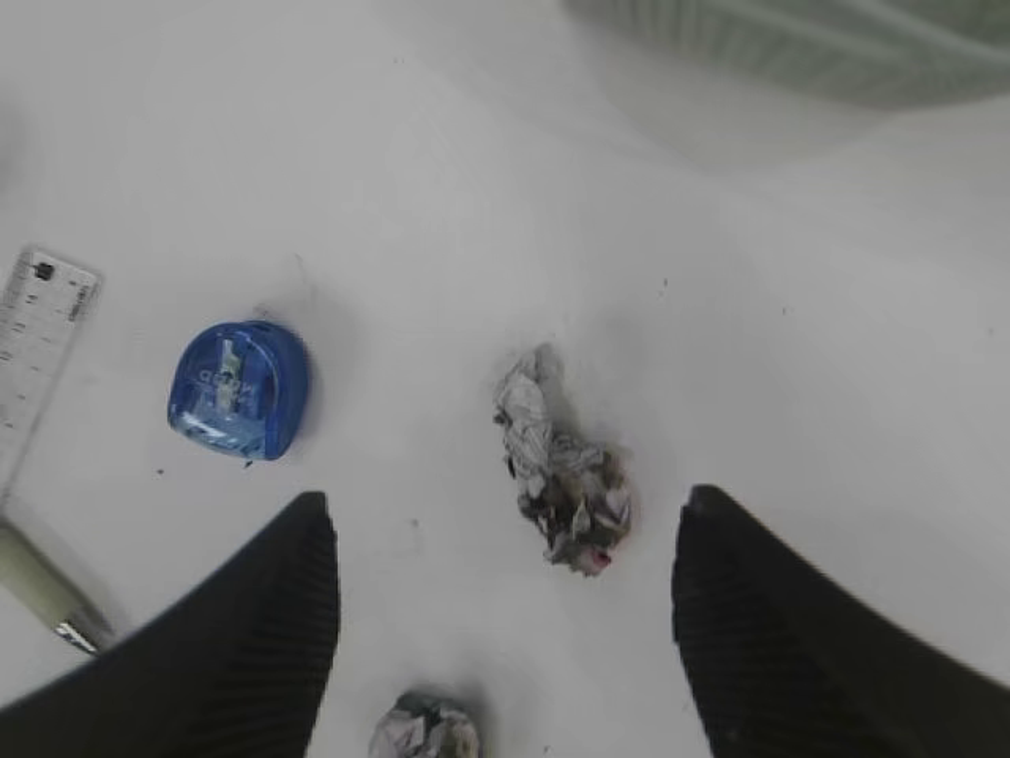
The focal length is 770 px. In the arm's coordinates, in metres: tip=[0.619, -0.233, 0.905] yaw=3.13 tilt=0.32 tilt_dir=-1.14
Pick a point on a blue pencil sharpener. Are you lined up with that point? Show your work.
Blue pencil sharpener: at (240, 387)
Spot straight below the gripper: (541, 398)
Offset right in the image ≈ -0.089 m
Offset up in the image ≈ 0.000 m
Image right, in the arm's axes = (cos(yaw), sin(yaw)) = (cos(3.13), sin(3.13)) = (-1.000, 0.012)
Image up, in the arm's axes = (-sin(yaw), cos(yaw)) = (-0.012, -1.000)
Move = offset right · image right + offset up · image up = -0.089 · (-1.000, 0.012) + 0.000 · (-0.012, -1.000) = (0.089, -0.001) m
Goal = tip + move = (0.619, -0.233) + (0.089, -0.001) = (0.708, -0.234) m
Distance to move = √(0.089² + (-0.001)²) = 0.089 m
Lined up (within 0.02 m)? 0.089 ≥ 0.02, so no
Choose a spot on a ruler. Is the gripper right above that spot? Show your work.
Ruler: at (48, 291)
Spot straight below the gripper: (541, 398)
Offset right in the image ≈ -0.163 m
Offset up in the image ≈ 0.026 m
Image right, in the arm's axes = (cos(yaw), sin(yaw)) = (cos(3.13), sin(3.13)) = (-1.000, 0.012)
Image up, in the arm's axes = (-sin(yaw), cos(yaw)) = (-0.012, -1.000)
Move = offset right · image right + offset up · image up = -0.163 · (-1.000, 0.012) + 0.026 · (-0.012, -1.000) = (0.163, -0.028) m
Goal = tip + move = (0.619, -0.233) + (0.163, -0.028) = (0.782, -0.261) m
Distance to move = √(0.163² + (-0.028)²) = 0.165 m
Lined up (within 0.02 m)? 0.165 ≥ 0.02, so no
